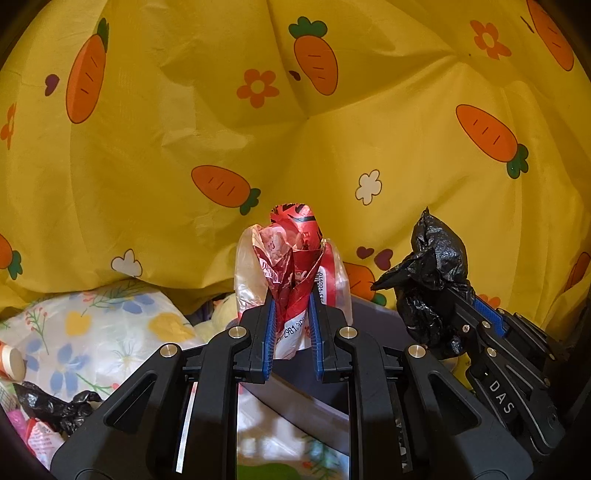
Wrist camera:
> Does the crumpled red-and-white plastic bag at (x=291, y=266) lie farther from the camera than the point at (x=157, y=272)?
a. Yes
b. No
b
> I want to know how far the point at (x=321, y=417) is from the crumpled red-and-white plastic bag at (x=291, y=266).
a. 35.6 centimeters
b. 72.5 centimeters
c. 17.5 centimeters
c
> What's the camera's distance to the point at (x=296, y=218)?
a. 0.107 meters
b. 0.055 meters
a
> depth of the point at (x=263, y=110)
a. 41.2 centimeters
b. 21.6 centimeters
a
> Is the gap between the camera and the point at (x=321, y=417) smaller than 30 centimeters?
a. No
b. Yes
b
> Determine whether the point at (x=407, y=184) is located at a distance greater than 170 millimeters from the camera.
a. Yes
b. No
a
